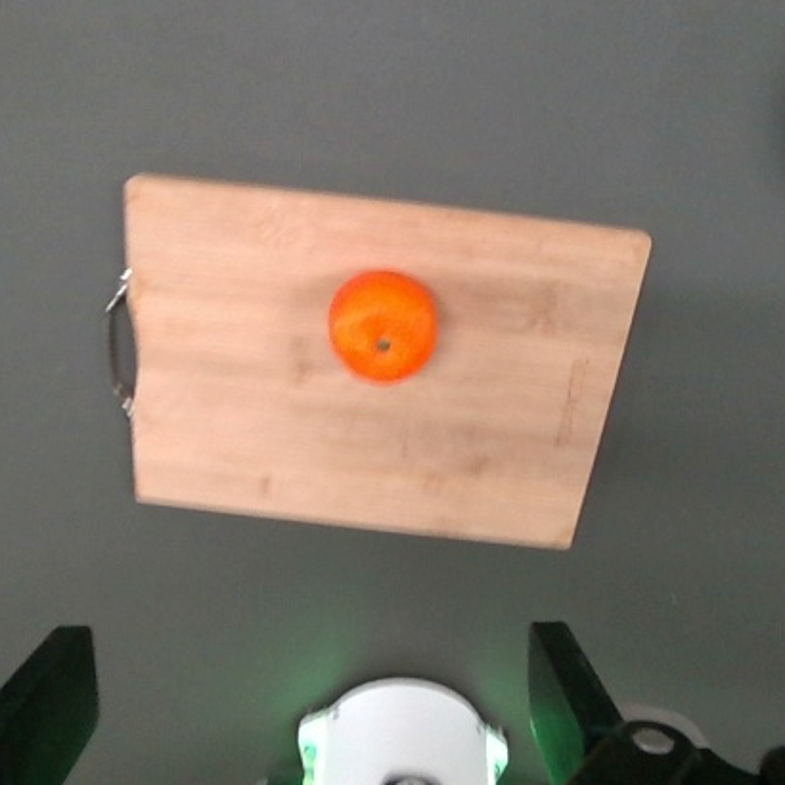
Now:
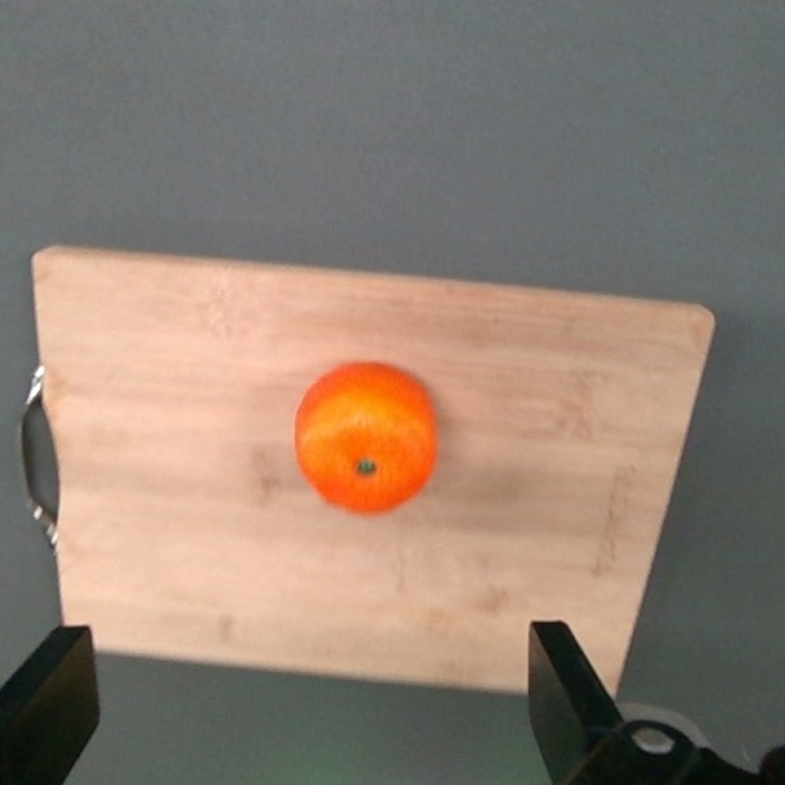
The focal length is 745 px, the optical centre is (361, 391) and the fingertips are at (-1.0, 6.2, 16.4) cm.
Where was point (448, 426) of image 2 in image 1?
[445, 322]
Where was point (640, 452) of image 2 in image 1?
[593, 347]
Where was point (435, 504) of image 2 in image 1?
[433, 385]
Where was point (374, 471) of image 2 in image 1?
[389, 349]
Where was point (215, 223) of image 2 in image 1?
[268, 158]
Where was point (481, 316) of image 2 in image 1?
[472, 236]
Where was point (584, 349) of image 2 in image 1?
[551, 264]
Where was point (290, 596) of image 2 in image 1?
[317, 459]
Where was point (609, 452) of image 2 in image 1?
[569, 346]
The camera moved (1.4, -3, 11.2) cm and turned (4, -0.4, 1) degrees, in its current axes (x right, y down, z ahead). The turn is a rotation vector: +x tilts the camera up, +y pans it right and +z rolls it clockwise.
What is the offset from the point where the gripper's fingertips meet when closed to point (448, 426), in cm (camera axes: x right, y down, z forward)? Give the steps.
Same point in image 1: (445, 322)
Lens distortion: small
Corrected for the turn = (445, 322) rotated by (-4, 0.4, -1) degrees = (449, 373)
Disparity in y = 373 - 426 = -53 px
Pixels from centre = 373 - 391 = -18 px
Depth = (focal length × move down - pixels from centre × move ahead) / disparity = (745 × (-3) - (-18) × 11.2) / (-53) = (-2235 - (-201.6)) / (-53) = -2033.4 / (-53) = 38.4 cm
Right of the camera = (x - centre x) × depth / focal length = (448 - 361) × 38.4 / 745 = 4.5 cm
Down from the camera = (y - centre y) × depth / focal length = (426 - 391) × 38.4 / 745 = 1.8 cm
Offset = (right, down, depth) - fingertips = (4.5, 1.8, 38.4) - (-1.0, 6.2, 16.4) = (5.5, -4.4, 22.0) cm
Between the fingers? no
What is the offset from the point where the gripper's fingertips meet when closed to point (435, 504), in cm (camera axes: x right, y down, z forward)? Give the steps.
Same point in image 1: (433, 385)
Lens distortion: small
Corrected for the turn = (433, 385) rotated by (-4, 0.4, -1) degrees = (439, 436)
Disparity in y = 436 - 504 = -68 px
Pixels from centre = 436 - 391 = 45 px
Depth = (focal length × move down - pixels from centre × move ahead) / disparity = (745 × (-3) - 45 × 11.2) / (-68) = (-2235 - 504) / (-68) = -2739 / (-68) = 40.3 cm
Right of the camera = (x - centre x) × depth / focal length = (435 - 361) × 40.3 / 745 = 4.0 cm
Down from the camera = (y - centre y) × depth / focal length = (504 - 391) × 40.3 / 745 = 6.1 cm
Offset = (right, down, depth) - fingertips = (4.0, 6.1, 40.3) - (-1.0, 6.2, 16.4) = (5.0, -0.1, 23.9) cm
Between the fingers? no
